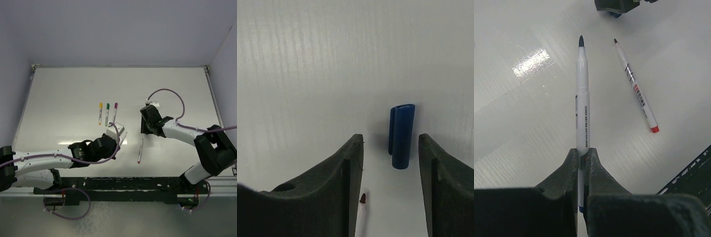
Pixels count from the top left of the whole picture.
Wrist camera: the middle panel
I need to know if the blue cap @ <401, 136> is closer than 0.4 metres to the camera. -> yep
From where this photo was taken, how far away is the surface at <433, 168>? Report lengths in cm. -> 9.2 centimetres
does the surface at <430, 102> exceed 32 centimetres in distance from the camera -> nope
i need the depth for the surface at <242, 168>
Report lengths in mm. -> 193 millimetres
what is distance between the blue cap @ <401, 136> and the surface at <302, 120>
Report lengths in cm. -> 6.6 centimetres
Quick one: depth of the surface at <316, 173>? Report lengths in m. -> 0.092 metres
